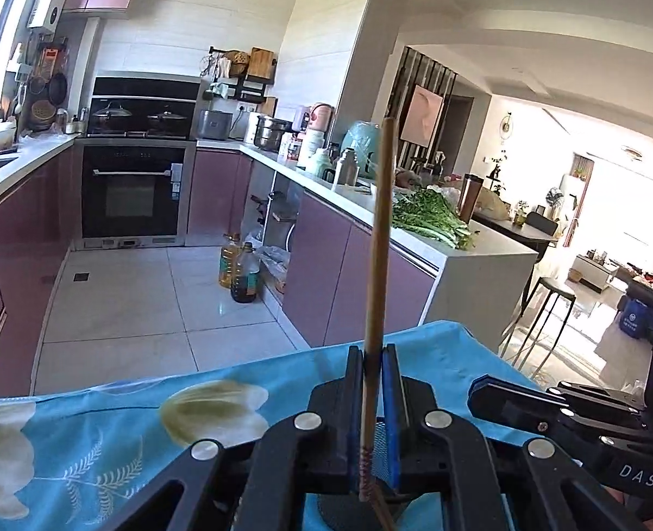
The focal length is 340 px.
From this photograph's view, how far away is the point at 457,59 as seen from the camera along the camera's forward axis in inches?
126.27

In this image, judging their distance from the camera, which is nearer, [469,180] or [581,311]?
[469,180]

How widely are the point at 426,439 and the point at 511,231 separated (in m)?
2.29

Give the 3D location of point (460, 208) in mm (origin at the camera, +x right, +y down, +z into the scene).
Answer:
(519, -226, 1221)

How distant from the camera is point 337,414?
83 mm

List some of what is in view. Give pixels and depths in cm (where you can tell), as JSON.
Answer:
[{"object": "black mesh holder", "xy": [380, 438]}, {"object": "oven", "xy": [133, 191], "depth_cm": 195.8}, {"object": "blue floral cloth", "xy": [95, 430]}, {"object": "wooden chopstick", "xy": [378, 256]}]

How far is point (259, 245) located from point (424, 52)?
118.79 inches

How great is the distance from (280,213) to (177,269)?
0.82 meters

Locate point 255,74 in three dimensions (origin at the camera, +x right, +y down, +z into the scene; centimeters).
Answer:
(-63.7, -157.3, 241.4)

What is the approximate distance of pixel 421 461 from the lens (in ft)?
0.21

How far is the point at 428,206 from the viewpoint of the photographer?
3.174 feet

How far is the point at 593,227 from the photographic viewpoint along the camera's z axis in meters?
4.38

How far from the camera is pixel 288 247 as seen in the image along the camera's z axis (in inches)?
70.46

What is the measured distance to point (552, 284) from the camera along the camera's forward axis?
2.01 meters

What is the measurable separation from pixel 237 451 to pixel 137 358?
59.28 inches

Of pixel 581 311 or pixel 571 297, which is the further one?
pixel 581 311

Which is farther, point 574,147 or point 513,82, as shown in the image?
point 574,147

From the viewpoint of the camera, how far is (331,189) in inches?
49.82
